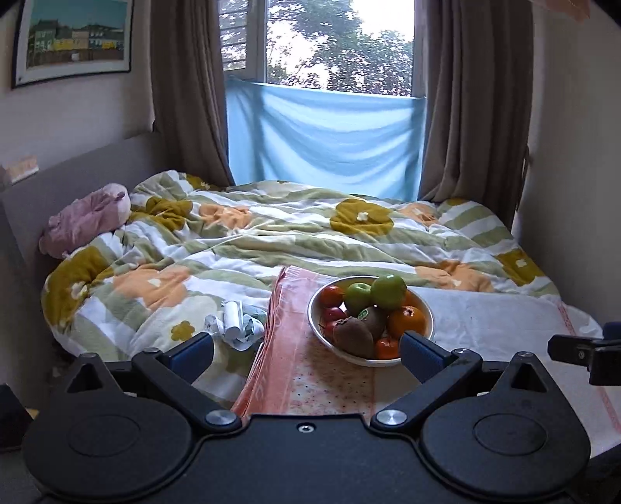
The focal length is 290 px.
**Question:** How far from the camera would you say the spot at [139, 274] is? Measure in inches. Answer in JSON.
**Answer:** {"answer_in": 31.6}

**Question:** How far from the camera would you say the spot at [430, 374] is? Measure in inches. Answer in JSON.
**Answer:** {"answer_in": 4.2}

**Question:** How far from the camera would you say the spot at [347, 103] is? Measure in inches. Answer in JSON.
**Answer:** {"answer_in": 56.3}

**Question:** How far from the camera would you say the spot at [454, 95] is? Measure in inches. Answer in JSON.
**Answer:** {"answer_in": 41.9}

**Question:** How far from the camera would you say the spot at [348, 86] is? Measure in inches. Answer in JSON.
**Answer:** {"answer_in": 55.1}

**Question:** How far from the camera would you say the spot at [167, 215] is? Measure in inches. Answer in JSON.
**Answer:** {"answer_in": 42.4}

